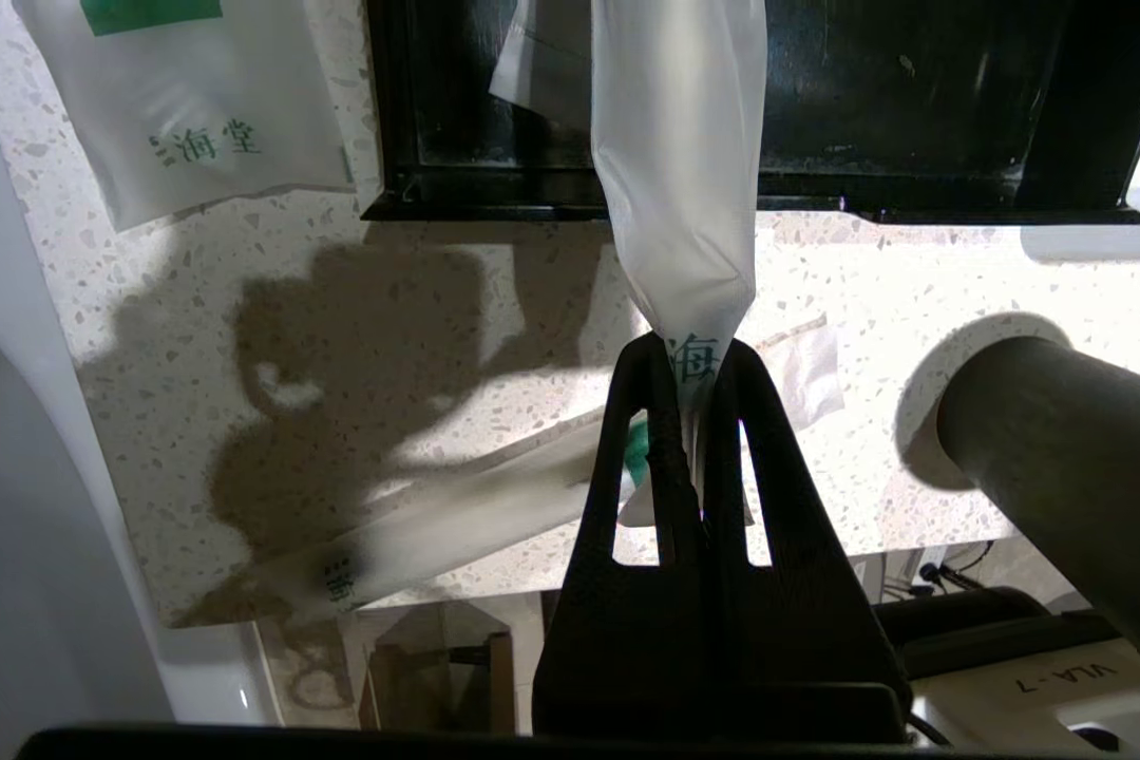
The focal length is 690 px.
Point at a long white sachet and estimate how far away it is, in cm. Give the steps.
Position in the image: (679, 179)
Endpoints: (609, 213), (755, 213)
Apparent span = 755 - 609 = 146 px
Physical span ≈ 2.5 cm
Depth = focal length × physical span / apparent span = 690 × 2.5 / 146 = 11.8 cm
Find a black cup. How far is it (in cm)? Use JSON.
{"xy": [1116, 497], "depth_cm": 19.1}
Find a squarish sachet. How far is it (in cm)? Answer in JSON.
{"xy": [188, 107], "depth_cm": 16.9}
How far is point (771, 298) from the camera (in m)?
0.241
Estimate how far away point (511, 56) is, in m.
0.184
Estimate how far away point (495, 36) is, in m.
0.182
